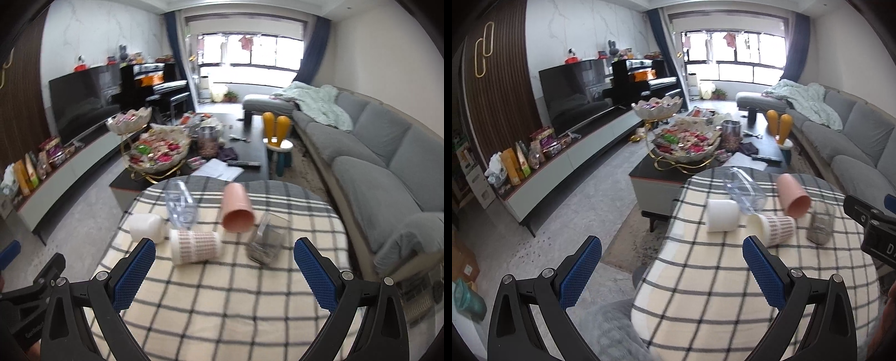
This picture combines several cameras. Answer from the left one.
Along whichever side is longest, how long is the white patterned cup at (194, 245), in mm? Roughly is fine.
=> 92 millimeters.
How distant is the plain white cup at (145, 228) from the dark coffee table at (249, 155), in mm? Roughly is fine.
=> 647 millimeters.
Of the dark coffee table at (249, 155) and the small yellow-backed stool at (278, 144), which sits deeper in the scene?
=> The small yellow-backed stool.
